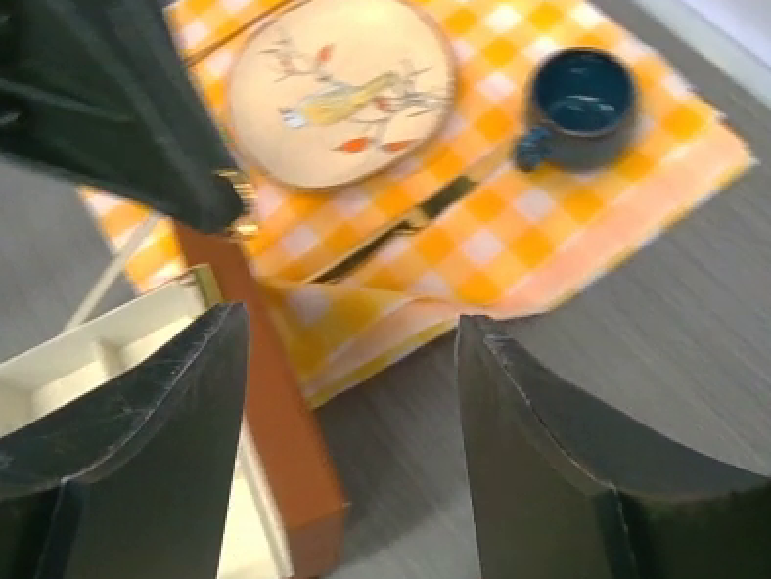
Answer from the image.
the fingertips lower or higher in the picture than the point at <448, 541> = higher
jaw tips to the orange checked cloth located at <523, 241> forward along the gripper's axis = 11 inches
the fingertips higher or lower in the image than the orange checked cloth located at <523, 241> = lower
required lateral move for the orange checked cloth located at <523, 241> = right
